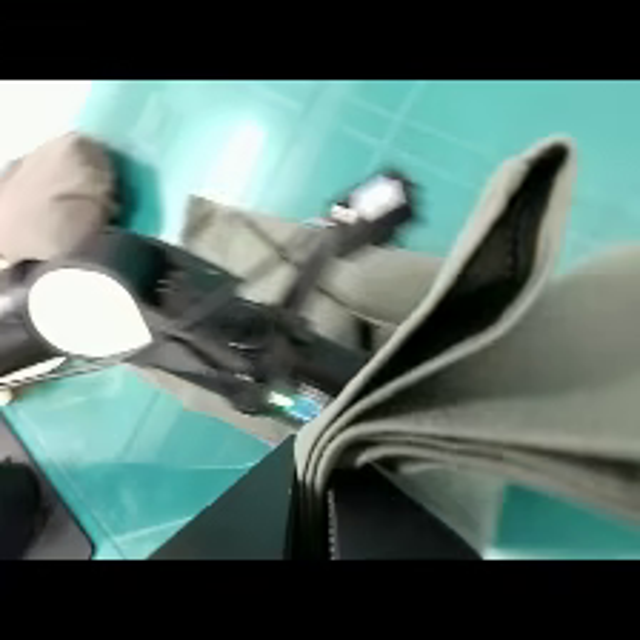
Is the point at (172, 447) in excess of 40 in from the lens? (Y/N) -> N
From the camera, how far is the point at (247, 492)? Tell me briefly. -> About 5.1 in.
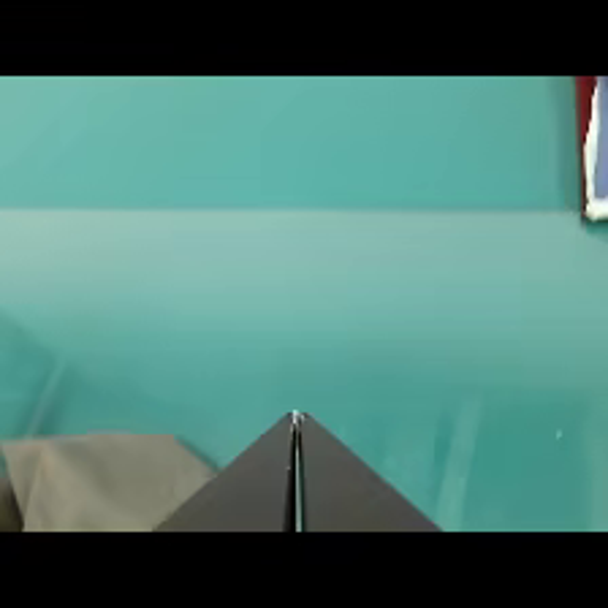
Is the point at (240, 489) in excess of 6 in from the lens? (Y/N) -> N
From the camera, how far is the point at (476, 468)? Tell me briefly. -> About 21.0 in.
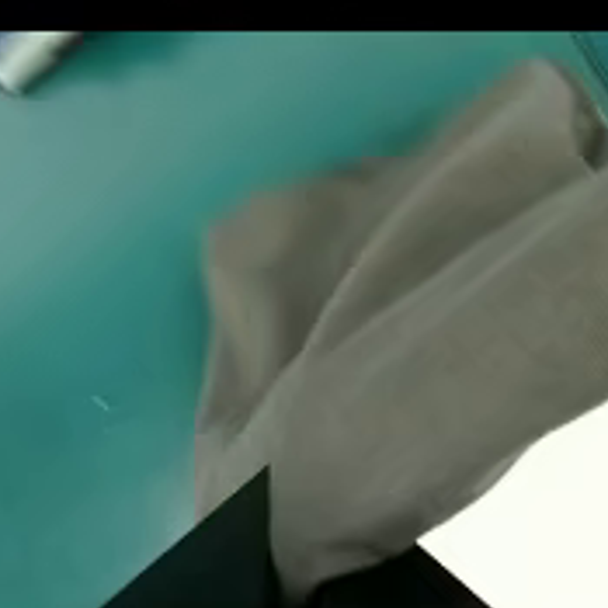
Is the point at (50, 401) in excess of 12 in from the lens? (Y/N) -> Y
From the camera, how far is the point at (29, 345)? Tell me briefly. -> About 20.2 in.
